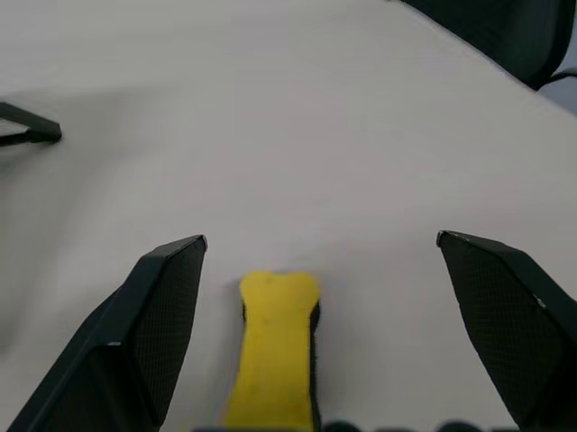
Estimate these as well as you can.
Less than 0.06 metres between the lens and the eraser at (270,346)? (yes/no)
No.

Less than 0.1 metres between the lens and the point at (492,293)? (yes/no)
Yes.

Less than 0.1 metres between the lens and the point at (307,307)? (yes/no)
No.

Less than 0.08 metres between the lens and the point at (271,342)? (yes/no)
No.

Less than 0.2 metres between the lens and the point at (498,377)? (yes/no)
Yes.

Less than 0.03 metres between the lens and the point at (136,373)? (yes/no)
No.

